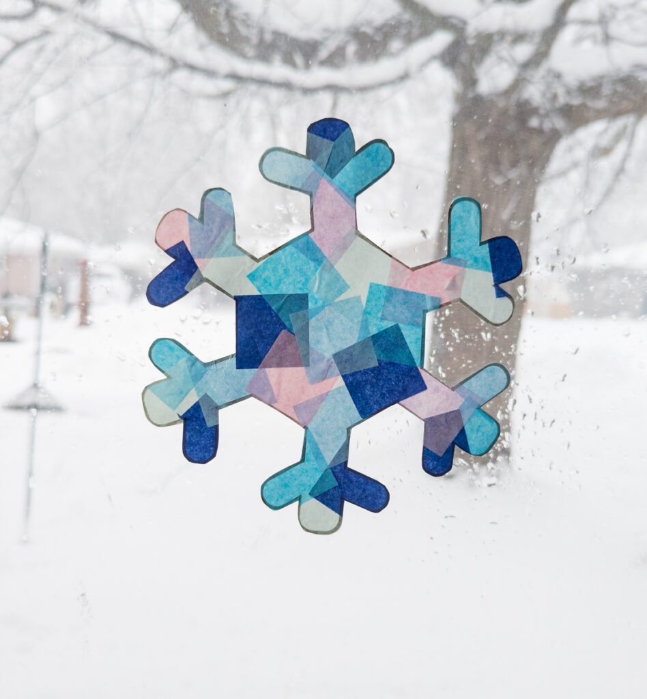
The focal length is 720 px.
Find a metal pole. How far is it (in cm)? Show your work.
Pixel: (37, 388)
Edges: (24, 542), (46, 231)
Span in the image = sqrt((46 - 24)**2 + (542 - 231)**2) = 312 px
Actual span ~ 175.0 cm
Depth = focal length * actual span / span in the image = 720 * 175.0 / 312 = 403.8 cm
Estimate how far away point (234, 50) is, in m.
3.99
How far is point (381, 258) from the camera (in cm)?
389.9
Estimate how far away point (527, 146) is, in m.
3.98
